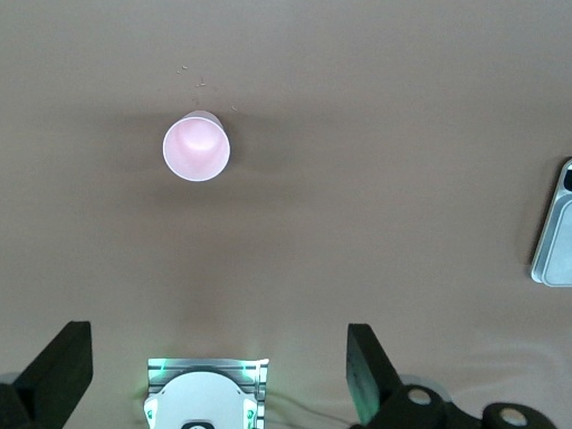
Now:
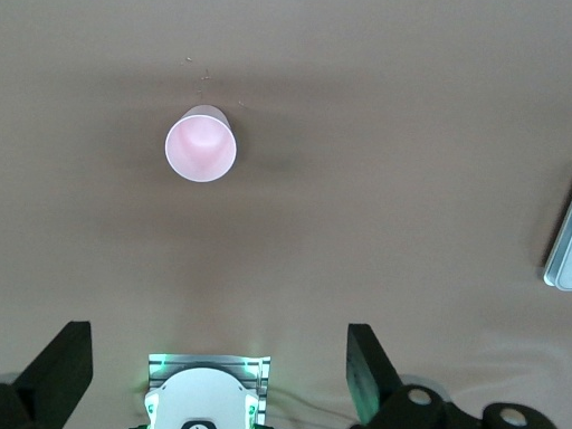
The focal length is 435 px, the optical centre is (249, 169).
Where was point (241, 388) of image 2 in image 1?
[240, 392]
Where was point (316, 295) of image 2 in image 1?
[311, 296]
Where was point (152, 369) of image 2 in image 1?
[151, 374]
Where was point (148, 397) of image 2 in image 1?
[147, 402]
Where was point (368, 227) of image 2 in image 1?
[359, 227]
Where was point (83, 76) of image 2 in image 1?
[85, 84]
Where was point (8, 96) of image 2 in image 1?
[14, 104]
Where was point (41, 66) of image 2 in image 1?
[46, 75]
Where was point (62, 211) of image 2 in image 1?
[63, 216]
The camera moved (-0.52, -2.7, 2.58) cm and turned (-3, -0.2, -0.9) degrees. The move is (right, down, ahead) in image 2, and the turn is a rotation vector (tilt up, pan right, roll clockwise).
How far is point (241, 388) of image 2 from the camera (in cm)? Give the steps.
Same point in image 1: (240, 392)
Lens distortion: small
Corrected for the turn = (240, 392) rotated by (3, 0.2, 0.9) degrees = (238, 364)
Disparity in y = 364 - 388 = -24 px
Pixels from centre = 364 - 169 = 195 px
Depth = (focal length * move down - pixels from centre * move ahead) / disparity = (435 * (-2.7) - 195 * 2.58) / (-24) = (-1174.5 - 503.1) / (-24) = -1677.6 / (-24) = 69.9 cm
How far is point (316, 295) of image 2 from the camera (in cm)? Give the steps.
Same point in image 1: (311, 296)
Lens distortion: small
Corrected for the turn = (311, 296) rotated by (3, 0.2, 0.9) degrees = (310, 273)
Disparity in y = 273 - 295 = -22 px
Pixels from centre = 273 - 169 = 104 px
Depth = (focal length * move down - pixels from centre * move ahead) / disparity = (435 * (-2.7) - 104 * 2.58) / (-22) = (-1174.5 - 268.32) / (-22) = -1442.82 / (-22) = 65.6 cm
